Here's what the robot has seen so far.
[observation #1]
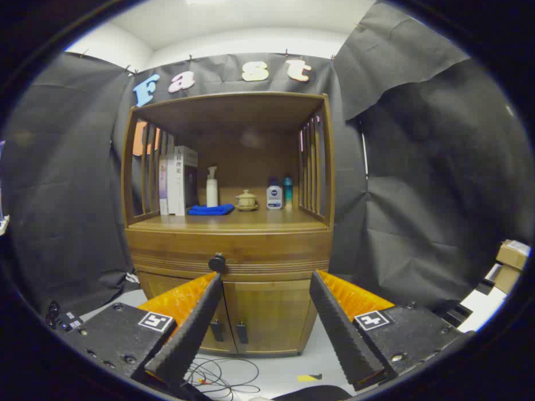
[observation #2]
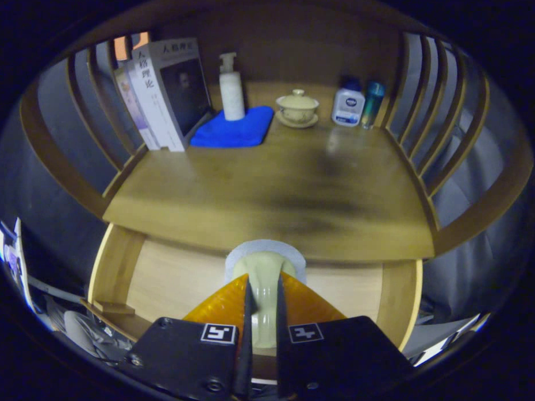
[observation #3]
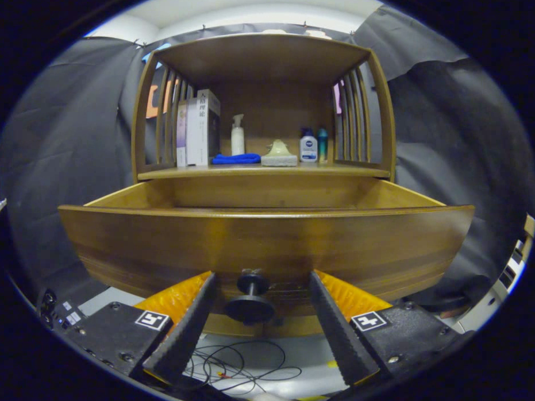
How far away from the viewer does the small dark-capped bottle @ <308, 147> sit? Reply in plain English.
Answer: Estimated at 62.1 centimetres.
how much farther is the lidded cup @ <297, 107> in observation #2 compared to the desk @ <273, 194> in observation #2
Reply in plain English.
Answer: Looks like 4.8 centimetres.
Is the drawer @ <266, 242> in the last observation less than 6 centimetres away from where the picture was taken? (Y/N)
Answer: N.
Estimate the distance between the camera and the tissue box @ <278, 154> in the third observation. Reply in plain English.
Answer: Close to 36.1 centimetres.
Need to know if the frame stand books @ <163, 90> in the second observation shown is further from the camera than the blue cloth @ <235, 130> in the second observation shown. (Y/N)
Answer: N.
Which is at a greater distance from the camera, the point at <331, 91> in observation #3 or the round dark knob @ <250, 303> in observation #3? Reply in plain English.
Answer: Looks like the point at <331, 91> in observation #3.
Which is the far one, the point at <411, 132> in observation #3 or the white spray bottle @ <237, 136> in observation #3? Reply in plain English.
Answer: My answer is the point at <411, 132> in observation #3.
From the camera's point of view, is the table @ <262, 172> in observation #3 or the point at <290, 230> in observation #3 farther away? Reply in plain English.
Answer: My answer is the table @ <262, 172> in observation #3.
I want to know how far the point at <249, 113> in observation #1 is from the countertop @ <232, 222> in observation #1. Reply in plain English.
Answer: Best guess: 39.5 centimetres.
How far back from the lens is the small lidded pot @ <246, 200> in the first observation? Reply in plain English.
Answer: Roughly 68.8 centimetres from the viewpoint.
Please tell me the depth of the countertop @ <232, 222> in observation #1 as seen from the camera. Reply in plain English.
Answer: The camera is 50.7 centimetres from the countertop @ <232, 222> in observation #1.
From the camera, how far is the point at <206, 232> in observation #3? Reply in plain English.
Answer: I'd say 13.5 centimetres.
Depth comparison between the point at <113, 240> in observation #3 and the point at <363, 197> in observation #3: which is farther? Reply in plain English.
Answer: That's the point at <363, 197> in observation #3.
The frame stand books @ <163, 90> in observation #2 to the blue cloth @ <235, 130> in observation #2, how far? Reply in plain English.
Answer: Best guess: 16.6 centimetres.
